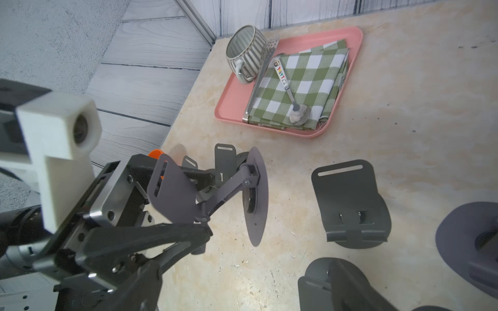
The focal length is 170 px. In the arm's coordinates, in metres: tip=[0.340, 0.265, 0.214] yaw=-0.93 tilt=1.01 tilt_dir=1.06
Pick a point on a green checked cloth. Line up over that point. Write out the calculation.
Green checked cloth: pixel (315, 68)
Spot straight below the gripper: (323, 256)
Error right in the picture ≈ 0.039 m, after correcting for the viewing angle (in raw pixels, the point is left of the landing spot)
Error up in the picture ≈ 0.310 m
Picture right, in the arm's axes = (cos(yaw), sin(yaw)) = (cos(-0.93), sin(-0.93)) = (0.598, -0.802)
Picture up, in the arm's axes = (-sin(yaw), cos(yaw)) = (0.802, 0.598)
Move = error right × picture right + error up × picture up = 0.039 × (0.598, -0.802) + 0.310 × (0.802, 0.598) = (0.272, 0.154) m
Target = tip + move = (0.340, 0.265) + (0.272, 0.154) = (0.612, 0.419) m
Distance to move = √(0.272² + 0.154²) = 0.313 m
Lined up already (within 0.02 m)? 0.313 ≥ 0.02, so no
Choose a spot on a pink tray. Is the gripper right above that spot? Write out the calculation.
Pink tray: pixel (232, 103)
Spot straight below the gripper: (323, 256)
Error right in the picture ≈ -0.174 m
Error up in the picture ≈ 0.341 m
Picture right, in the arm's axes = (cos(yaw), sin(yaw)) = (cos(-0.93), sin(-0.93)) = (0.598, -0.802)
Picture up, in the arm's axes = (-sin(yaw), cos(yaw)) = (0.802, 0.598)
Move = error right × picture right + error up × picture up = -0.174 × (0.598, -0.802) + 0.341 × (0.802, 0.598) = (0.169, 0.343) m
Target = tip + move = (0.340, 0.265) + (0.169, 0.343) = (0.509, 0.608) m
Distance to move = √(0.169² + 0.343²) = 0.382 m
Lined up (within 0.02 m)? 0.382 ≥ 0.02, so no
